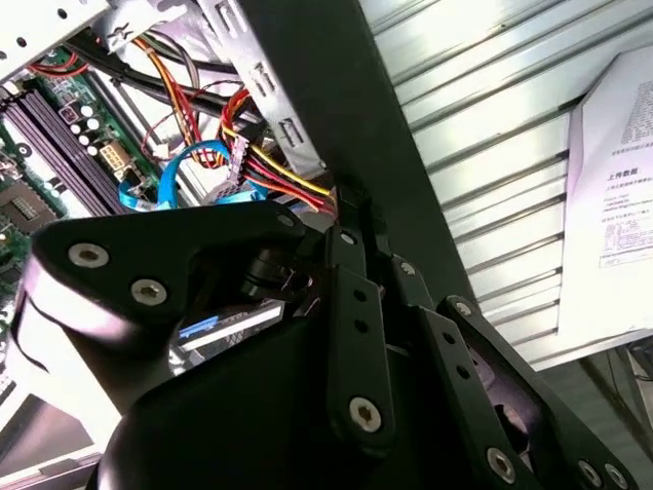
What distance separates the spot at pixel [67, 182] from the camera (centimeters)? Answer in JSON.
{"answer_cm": 32.7}
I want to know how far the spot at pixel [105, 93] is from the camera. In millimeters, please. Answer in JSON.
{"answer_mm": 305}
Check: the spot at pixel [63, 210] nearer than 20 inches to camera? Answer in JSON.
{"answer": true}
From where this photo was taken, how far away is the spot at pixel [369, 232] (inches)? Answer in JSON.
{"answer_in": 5.6}
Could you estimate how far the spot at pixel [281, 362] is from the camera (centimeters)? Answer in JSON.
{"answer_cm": 7.7}
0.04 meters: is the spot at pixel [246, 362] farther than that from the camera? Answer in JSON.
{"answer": true}
